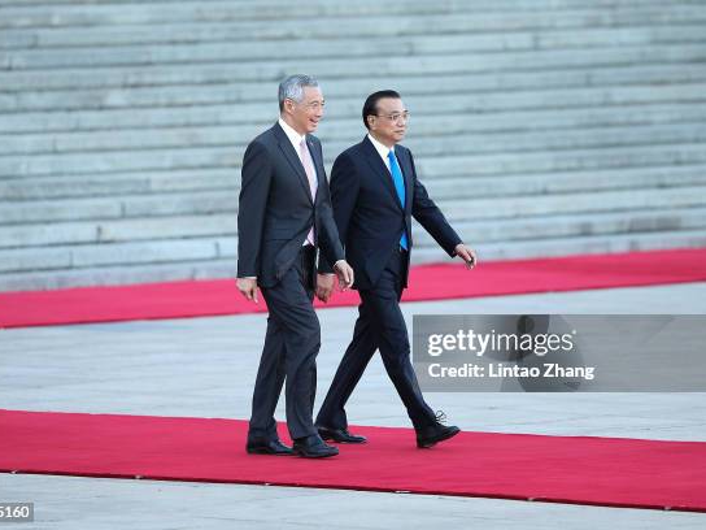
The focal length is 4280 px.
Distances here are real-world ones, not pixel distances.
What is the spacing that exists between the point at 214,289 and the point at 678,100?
14900 millimetres

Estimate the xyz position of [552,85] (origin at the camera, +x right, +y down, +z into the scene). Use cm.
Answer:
(236, -213, 5076)

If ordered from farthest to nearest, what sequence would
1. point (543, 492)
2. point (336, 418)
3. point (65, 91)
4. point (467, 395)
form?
point (65, 91)
point (467, 395)
point (336, 418)
point (543, 492)

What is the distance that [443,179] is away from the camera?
46628 millimetres

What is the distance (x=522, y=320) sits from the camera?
27831mm

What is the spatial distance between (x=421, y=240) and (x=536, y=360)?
1963cm

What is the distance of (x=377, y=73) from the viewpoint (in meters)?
49.0

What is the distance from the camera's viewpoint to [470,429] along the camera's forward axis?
2053 centimetres

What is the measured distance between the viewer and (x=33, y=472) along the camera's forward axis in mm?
17762

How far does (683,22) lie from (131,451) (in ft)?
119

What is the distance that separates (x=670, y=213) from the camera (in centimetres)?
4707

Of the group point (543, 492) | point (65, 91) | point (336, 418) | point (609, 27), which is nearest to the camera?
point (543, 492)

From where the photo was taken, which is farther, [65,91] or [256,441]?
[65,91]

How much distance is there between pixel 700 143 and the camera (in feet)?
168

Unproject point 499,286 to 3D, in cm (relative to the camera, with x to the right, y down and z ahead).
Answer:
(128, 19, 3750)

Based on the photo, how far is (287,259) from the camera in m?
18.6

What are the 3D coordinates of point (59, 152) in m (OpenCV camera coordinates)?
(-3.01, -1.15, 43.74)

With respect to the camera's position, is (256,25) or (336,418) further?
(256,25)

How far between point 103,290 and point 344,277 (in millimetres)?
19898

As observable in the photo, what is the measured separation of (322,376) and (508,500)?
977 centimetres

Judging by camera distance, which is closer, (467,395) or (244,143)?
(467,395)

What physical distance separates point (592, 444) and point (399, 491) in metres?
2.63

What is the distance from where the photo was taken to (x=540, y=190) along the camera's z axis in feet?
155
